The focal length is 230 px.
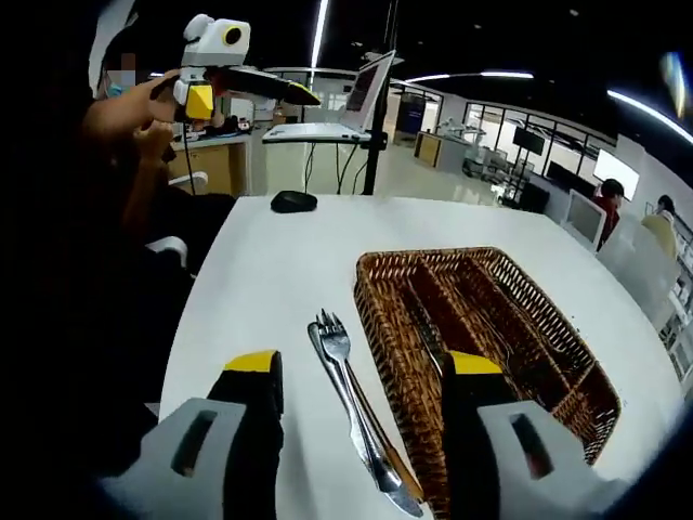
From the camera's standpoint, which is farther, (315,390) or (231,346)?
(231,346)

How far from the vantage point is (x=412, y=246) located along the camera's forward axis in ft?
1.32

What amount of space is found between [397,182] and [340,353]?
3713 mm

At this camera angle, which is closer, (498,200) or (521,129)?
(521,129)

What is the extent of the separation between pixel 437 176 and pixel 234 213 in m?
4.67

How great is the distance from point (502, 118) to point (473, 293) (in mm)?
6672

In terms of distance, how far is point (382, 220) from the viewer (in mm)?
475

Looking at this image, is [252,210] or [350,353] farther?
[252,210]

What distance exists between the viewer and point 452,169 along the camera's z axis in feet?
15.79

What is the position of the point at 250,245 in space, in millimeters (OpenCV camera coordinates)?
(-179, -11, 349)

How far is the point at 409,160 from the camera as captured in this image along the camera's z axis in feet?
17.38

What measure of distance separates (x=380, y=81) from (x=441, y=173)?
470.8 cm

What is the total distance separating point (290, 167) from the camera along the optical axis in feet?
12.05

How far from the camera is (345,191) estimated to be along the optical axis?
3.05m

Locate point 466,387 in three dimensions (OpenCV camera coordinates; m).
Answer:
(0.041, 0.052, 0.070)

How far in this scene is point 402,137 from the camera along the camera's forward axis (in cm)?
591.7

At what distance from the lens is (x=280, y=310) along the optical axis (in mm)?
253

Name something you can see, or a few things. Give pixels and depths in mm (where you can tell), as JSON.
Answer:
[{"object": "fork", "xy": [338, 345], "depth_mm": 213}, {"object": "basket", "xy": [563, 358]}]
